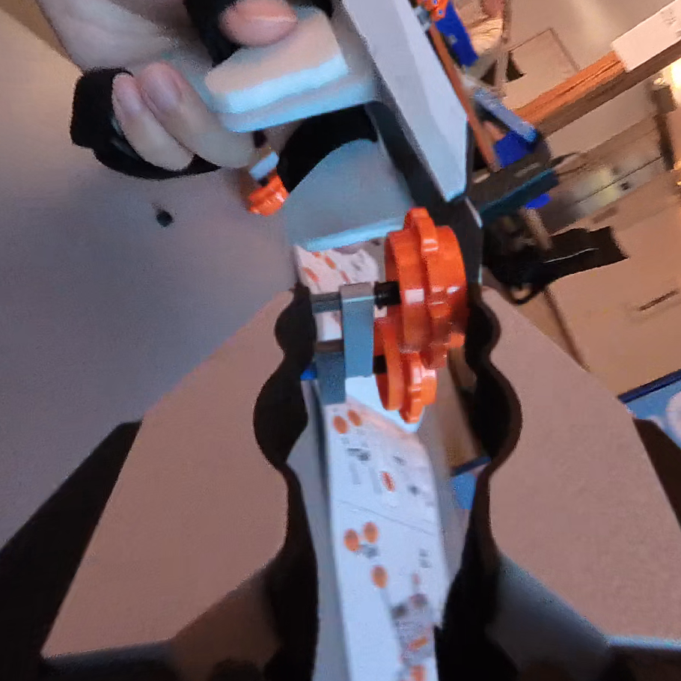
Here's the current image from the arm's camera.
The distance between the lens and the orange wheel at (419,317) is 13.8cm.
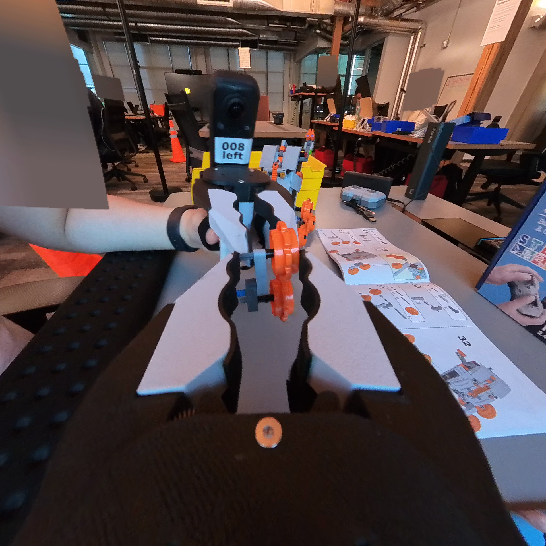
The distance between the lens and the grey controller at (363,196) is 55.6cm.
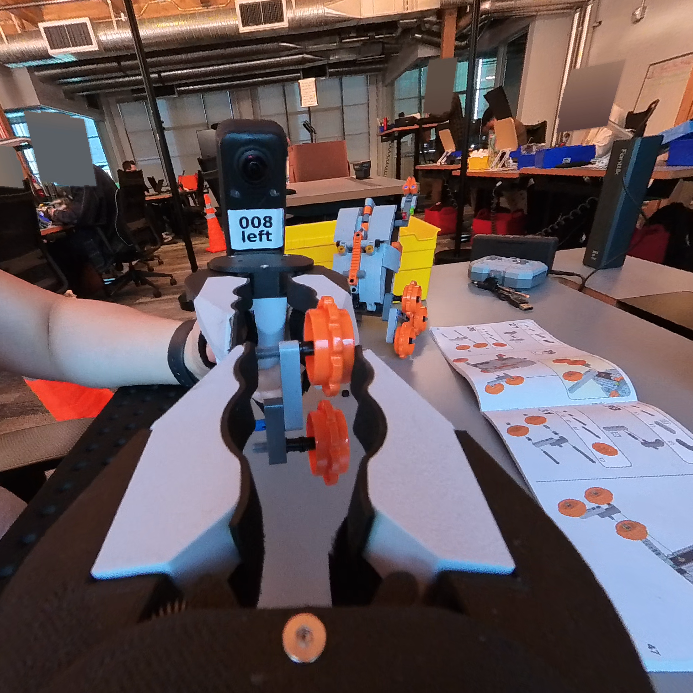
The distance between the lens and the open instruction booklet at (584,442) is 27.6cm.
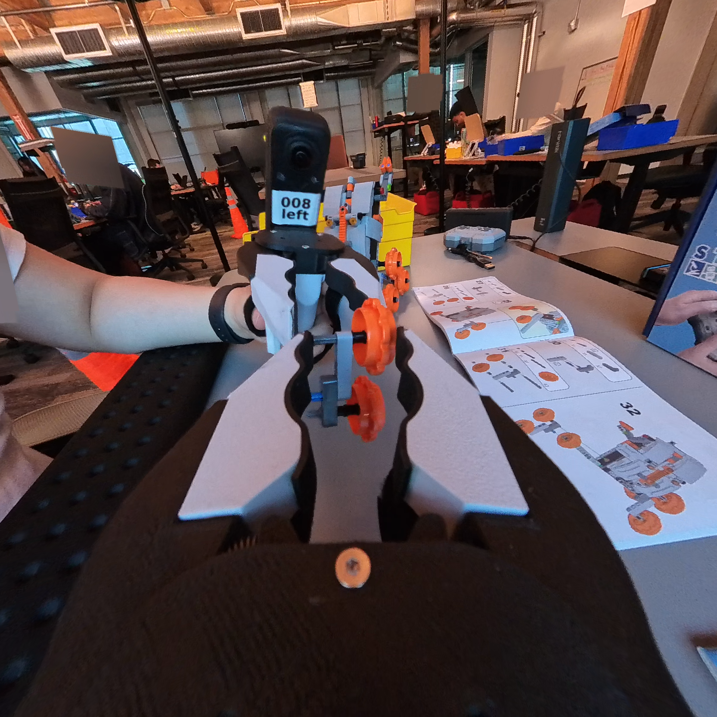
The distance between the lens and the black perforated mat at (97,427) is 25.2cm.
